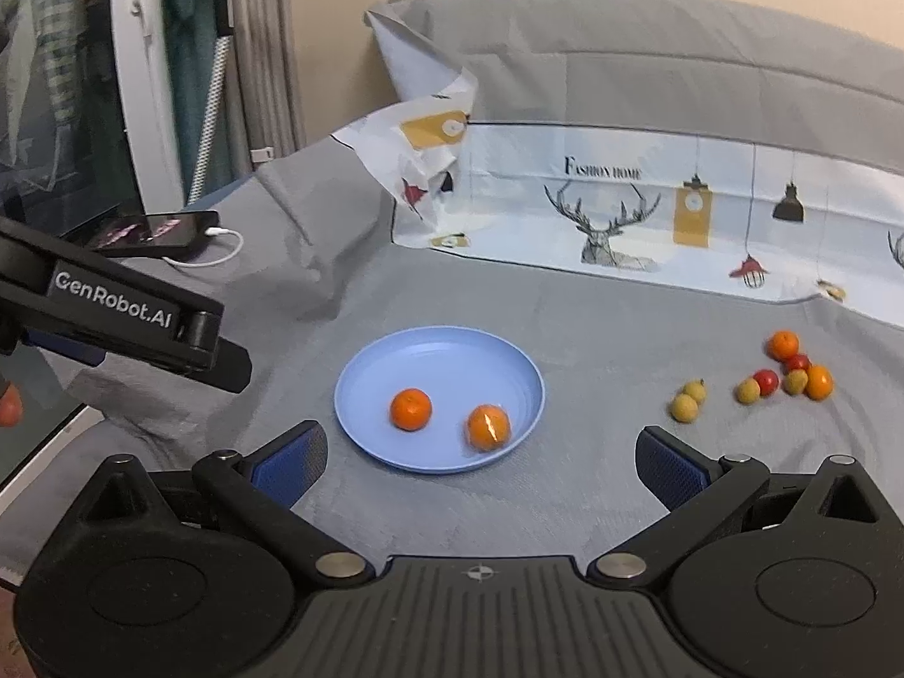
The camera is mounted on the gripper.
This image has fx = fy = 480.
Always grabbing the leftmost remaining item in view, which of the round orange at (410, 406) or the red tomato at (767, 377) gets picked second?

the red tomato

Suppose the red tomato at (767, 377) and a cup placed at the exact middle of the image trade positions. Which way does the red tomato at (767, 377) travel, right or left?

left

